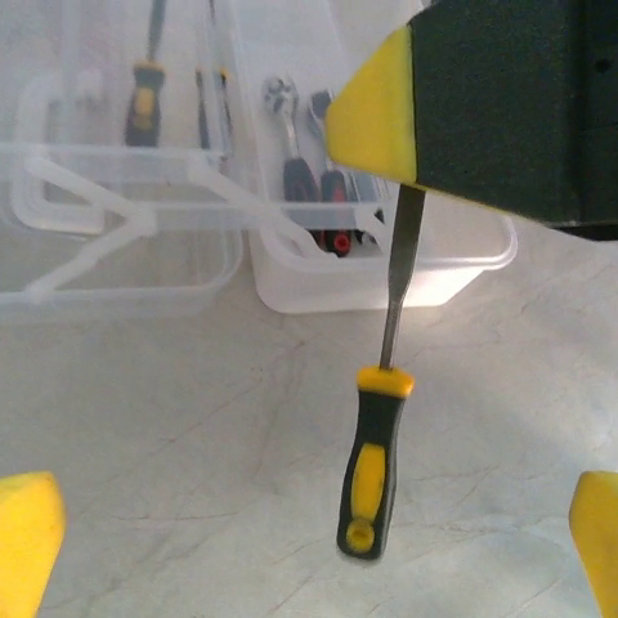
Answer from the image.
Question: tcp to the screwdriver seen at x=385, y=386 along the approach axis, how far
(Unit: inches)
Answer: 2.0 in

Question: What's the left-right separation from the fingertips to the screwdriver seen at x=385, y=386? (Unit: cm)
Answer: right 2.0 cm

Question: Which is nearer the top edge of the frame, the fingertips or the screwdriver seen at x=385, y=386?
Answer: the screwdriver seen at x=385, y=386

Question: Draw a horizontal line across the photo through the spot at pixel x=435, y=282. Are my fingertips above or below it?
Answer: below

